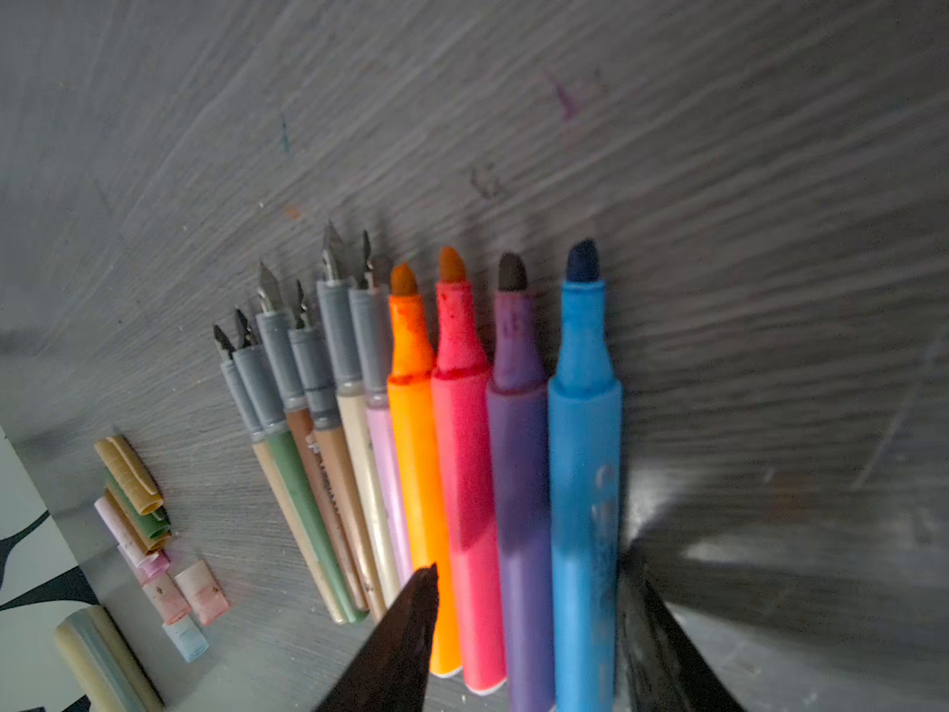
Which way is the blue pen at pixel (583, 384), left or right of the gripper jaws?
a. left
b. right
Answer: b.
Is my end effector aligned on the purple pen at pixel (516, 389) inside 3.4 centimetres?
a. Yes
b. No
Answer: b.
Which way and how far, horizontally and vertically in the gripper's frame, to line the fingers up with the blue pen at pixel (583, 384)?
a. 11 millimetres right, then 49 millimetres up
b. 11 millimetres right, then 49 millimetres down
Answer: a.
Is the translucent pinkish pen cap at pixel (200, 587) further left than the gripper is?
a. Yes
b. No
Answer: a.
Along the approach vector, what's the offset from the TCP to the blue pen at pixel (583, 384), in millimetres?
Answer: 5 millimetres
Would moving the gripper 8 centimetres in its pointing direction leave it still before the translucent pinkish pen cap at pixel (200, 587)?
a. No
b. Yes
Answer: b.
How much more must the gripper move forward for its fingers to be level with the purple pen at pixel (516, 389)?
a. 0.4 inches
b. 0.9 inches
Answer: a.
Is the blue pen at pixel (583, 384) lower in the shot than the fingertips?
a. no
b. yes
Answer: a.
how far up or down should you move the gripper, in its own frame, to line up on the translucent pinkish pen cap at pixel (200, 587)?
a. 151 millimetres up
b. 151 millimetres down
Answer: b.
